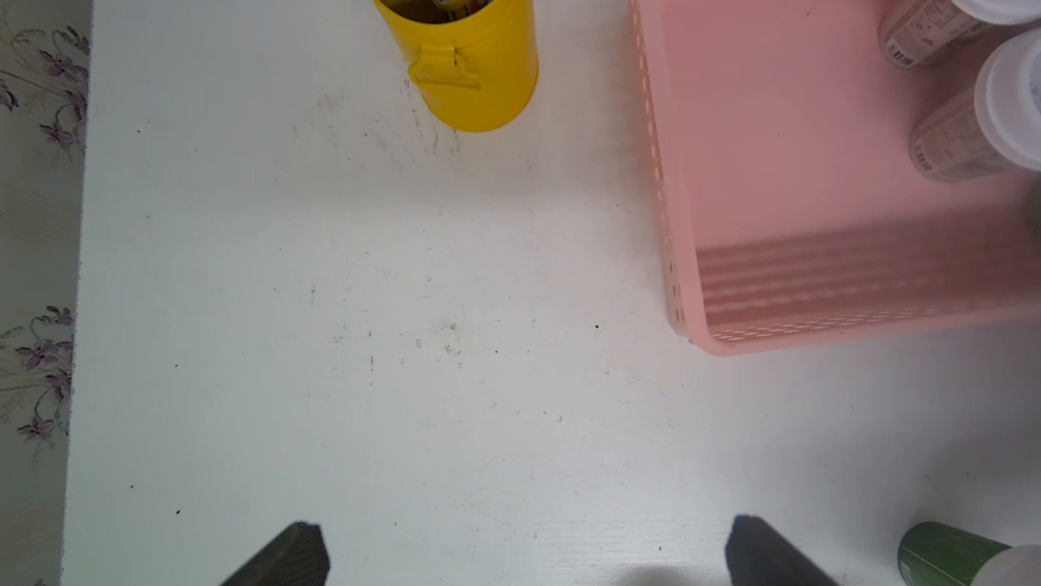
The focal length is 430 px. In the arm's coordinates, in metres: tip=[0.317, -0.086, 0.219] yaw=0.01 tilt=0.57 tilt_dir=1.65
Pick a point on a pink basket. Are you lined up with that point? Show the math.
Pink basket: pixel (818, 246)
Going straight down, the gripper lands at: (542, 404)
Gap right in the image ≈ 0.193 m
Gap up in the image ≈ 0.102 m
Image right, in the arm's axes = (cos(yaw), sin(yaw)) = (cos(0.01), sin(0.01)) = (1.000, 0.010)
Image up, in the arm's axes = (-sin(yaw), cos(yaw)) = (-0.010, 1.000)
Move = gap right * image right + gap up * image up = 0.193 * (1.000, 0.010) + 0.102 * (-0.010, 1.000) = (0.192, 0.104) m
Target = tip + move = (0.317, -0.086) + (0.192, 0.104) = (0.509, 0.018) m
Distance to move = sqrt(0.192^2 + 0.104^2) = 0.218 m
Lined up (within 0.02 m)? 0.218 >= 0.02, so no
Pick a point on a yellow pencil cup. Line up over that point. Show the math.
Yellow pencil cup: pixel (473, 60)
Going straight down, the gripper lands at: (542, 404)
Gap right in the image ≈ -0.035 m
Gap up in the image ≈ 0.184 m
Image right, in the arm's axes = (cos(yaw), sin(yaw)) = (cos(0.01), sin(0.01)) = (1.000, 0.010)
Image up, in the arm's axes = (-sin(yaw), cos(yaw)) = (-0.010, 1.000)
Move = gap right * image right + gap up * image up = -0.035 * (1.000, 0.010) + 0.184 * (-0.010, 1.000) = (-0.037, 0.184) m
Target = tip + move = (0.317, -0.086) + (-0.037, 0.184) = (0.280, 0.098) m
Distance to move = sqrt((-0.037)^2 + 0.184^2) = 0.188 m
Lined up already (within 0.02 m)? 0.188 >= 0.02, so no
